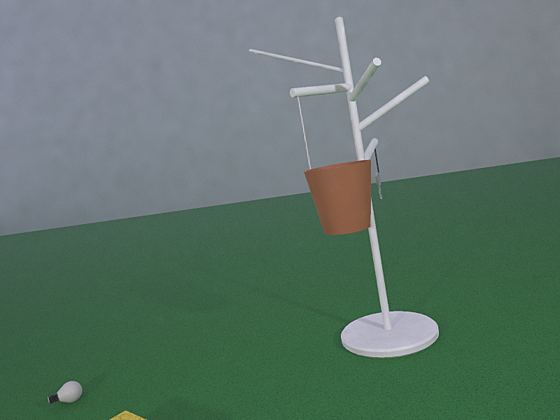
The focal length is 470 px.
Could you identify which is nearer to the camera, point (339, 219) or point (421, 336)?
point (339, 219)

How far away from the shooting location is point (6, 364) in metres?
0.941

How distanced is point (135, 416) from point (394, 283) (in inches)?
23.92

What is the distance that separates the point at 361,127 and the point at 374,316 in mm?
324

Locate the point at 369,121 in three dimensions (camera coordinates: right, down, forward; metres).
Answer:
(0.132, -0.131, 0.699)

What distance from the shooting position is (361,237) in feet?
4.977

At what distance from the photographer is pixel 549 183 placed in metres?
1.883

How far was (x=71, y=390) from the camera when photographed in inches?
27.89

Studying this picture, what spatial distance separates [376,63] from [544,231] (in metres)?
0.840

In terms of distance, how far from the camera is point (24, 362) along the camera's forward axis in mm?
931

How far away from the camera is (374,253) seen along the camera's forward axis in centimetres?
72.6

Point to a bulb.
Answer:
[67,393]

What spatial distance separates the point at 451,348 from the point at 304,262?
26.65 inches

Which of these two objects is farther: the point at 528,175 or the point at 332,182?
the point at 528,175

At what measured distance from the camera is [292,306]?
0.973 m

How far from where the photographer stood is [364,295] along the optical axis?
96.1cm

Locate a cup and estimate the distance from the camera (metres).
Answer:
(342, 196), 0.598 metres

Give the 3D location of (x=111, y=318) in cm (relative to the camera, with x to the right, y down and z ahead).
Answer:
(-40.1, 25.8, 112.8)

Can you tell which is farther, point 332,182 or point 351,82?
point 351,82
